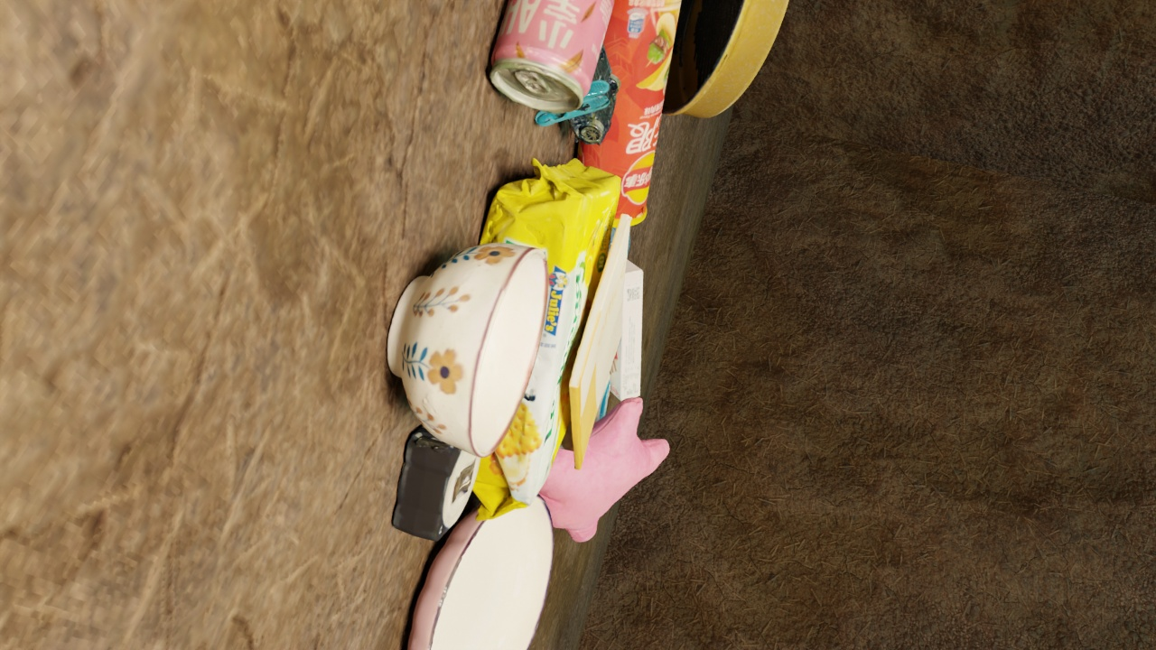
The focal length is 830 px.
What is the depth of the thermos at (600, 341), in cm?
76.9
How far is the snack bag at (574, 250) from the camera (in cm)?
59.5
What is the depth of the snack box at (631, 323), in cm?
91.6
